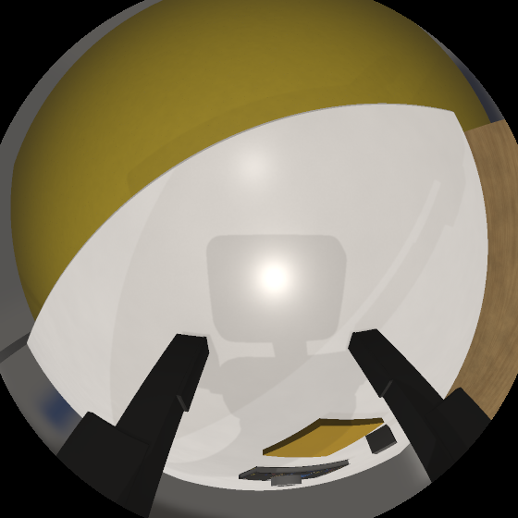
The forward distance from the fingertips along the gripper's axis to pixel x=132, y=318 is 0.005 m.
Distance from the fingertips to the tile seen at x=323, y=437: 0.124 m.
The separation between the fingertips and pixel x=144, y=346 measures 0.077 m.
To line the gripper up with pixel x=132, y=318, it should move 0.079 m to the left and 0.006 m up.
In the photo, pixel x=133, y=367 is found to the left of the gripper.
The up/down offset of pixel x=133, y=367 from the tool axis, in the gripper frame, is 0.038 m down.
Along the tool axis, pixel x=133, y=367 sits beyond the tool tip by 0.006 m.
